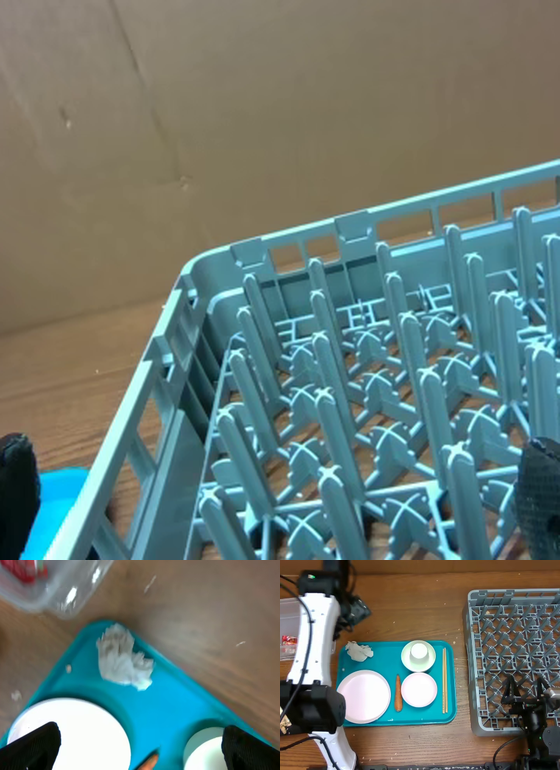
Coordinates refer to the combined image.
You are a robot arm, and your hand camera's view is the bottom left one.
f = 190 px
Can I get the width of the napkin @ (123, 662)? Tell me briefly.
Maybe 5.4 cm.

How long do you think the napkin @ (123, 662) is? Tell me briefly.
10.2 cm.

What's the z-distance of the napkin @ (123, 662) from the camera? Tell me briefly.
Its depth is about 24.9 cm.

